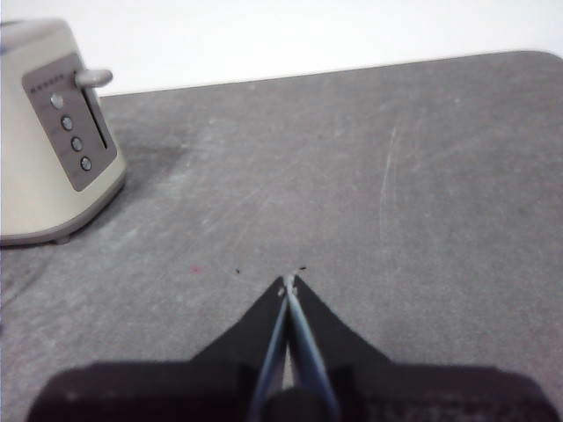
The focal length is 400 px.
**Question:** 0.7 metres — is the lever at x=92, y=78 closer than that to the camera? (yes/no)
**Answer:** Yes

**Question:** Which of the two, point x=252, y=216 or point x=442, y=351, is further from the camera?
**Answer:** point x=252, y=216

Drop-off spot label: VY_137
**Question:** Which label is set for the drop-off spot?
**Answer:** VY_137

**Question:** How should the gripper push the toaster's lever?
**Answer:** Press straight down on it gently along the slot so the body doesn't tip or slide.

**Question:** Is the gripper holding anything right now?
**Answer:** No, there's nothing between its fingers.

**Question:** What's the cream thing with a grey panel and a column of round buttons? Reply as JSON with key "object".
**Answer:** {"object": "toaster"}

**Question:** Please determine how far apart point x=532, y=22 and the lever at x=92, y=78 are. Answer in metres.
**Answer:** 0.664

**Question:** How far into the scene is point x=93, y=272, counting from the camera (metres)?
**Answer:** 0.341

